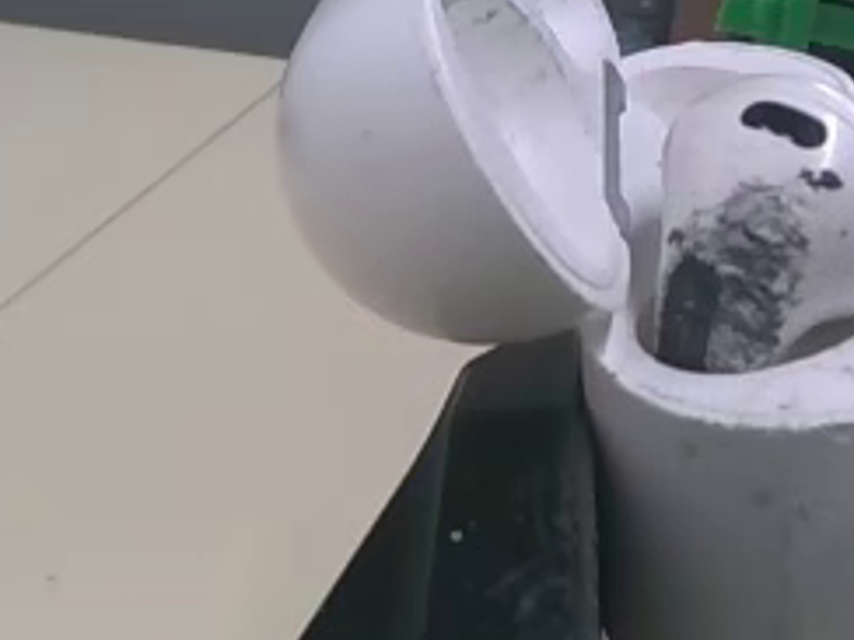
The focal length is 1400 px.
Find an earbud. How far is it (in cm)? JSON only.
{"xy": [792, 197], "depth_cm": 7.4}
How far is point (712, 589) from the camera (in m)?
0.07
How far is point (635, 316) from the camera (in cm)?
7.4
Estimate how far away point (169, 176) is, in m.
0.53
